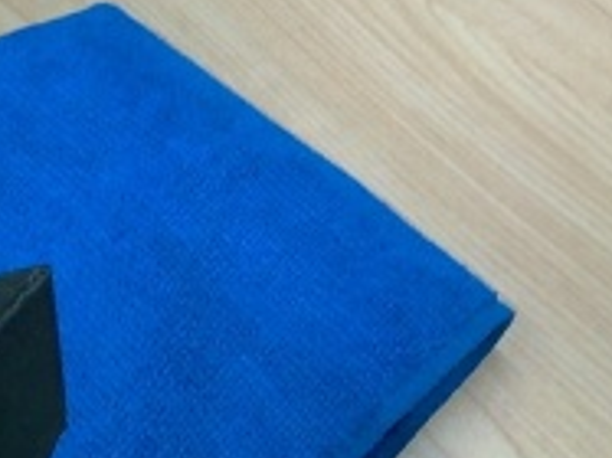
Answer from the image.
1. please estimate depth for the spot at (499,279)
Somewhere near 0.180 m.
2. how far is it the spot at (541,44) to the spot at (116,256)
Approximately 0.152 m.
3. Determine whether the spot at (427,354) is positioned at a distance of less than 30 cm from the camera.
Yep
